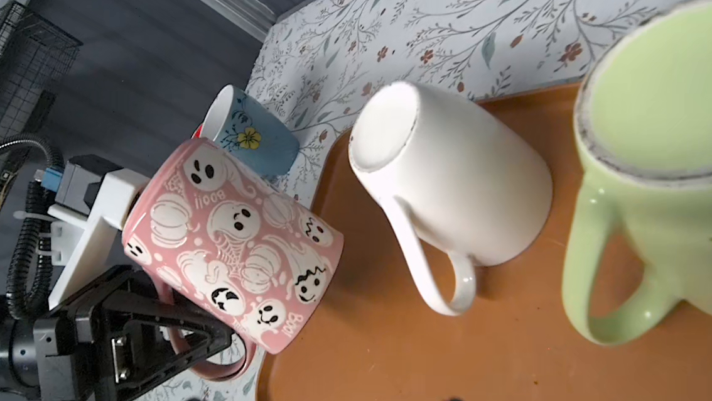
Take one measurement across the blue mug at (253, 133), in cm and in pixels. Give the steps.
Actual span: about 12.2 cm
Endpoints: (211, 105), (294, 161)
Span in pixels = sqrt((294 - 211)^2 + (161 - 105)^2) = 100 px
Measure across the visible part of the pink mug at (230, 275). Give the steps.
Actual span: about 11.7 cm
Endpoints: (133, 207), (302, 326)
Span in pixels = sqrt((302 - 133)^2 + (326 - 207)^2) = 207 px
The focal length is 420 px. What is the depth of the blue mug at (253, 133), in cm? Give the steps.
Depth = focal length * actual span / span in pixels = 420 * 12.2 / 100 = 51.2 cm
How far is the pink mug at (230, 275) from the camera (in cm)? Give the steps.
Depth = focal length * actual span / span in pixels = 420 * 11.7 / 207 = 23.7 cm
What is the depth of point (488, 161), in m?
0.217
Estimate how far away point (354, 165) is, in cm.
23.1
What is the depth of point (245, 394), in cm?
42.3
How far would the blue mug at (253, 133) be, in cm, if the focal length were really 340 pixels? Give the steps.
Depth = focal length * actual span / span in pixels = 340 * 12.2 / 100 = 41.5 cm
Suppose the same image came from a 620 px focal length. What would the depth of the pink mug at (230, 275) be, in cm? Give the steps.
Depth = focal length * actual span / span in pixels = 620 * 11.7 / 207 = 35.0 cm
